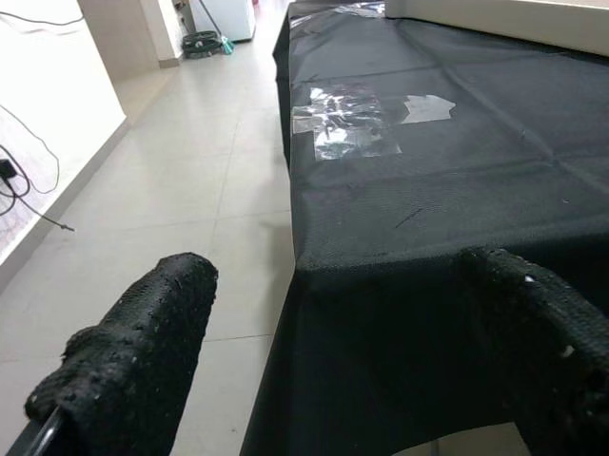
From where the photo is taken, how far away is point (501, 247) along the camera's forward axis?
0.641ft

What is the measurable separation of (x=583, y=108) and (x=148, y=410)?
0.352 meters

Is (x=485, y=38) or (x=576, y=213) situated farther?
(x=485, y=38)

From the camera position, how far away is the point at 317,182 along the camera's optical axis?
10.15 inches

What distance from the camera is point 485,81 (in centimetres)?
35.7

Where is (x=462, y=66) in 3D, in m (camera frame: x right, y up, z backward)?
(0.158, 0.165, -0.392)

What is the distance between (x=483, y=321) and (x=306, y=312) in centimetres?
12.2

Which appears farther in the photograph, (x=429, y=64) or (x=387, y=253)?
(x=429, y=64)

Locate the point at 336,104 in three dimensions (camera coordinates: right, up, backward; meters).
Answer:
(0.026, 0.114, -0.356)

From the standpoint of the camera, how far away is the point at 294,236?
0.741 feet

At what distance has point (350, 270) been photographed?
0.194 meters

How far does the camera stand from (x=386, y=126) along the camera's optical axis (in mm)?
311

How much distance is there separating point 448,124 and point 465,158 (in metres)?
0.053

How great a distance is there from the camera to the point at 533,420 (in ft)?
0.231

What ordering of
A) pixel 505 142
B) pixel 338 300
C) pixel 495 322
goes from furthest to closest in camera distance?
pixel 505 142, pixel 338 300, pixel 495 322

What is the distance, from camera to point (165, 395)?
0.230 feet

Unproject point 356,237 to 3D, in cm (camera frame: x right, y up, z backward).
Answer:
(2.6, -0.5, -21.1)

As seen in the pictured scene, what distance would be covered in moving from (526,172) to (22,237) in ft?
5.350

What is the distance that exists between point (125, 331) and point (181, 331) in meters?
0.015

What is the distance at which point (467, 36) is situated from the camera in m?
0.469

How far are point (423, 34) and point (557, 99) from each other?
0.240m

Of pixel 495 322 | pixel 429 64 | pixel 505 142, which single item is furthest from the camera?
pixel 429 64

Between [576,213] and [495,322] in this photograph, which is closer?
[495,322]
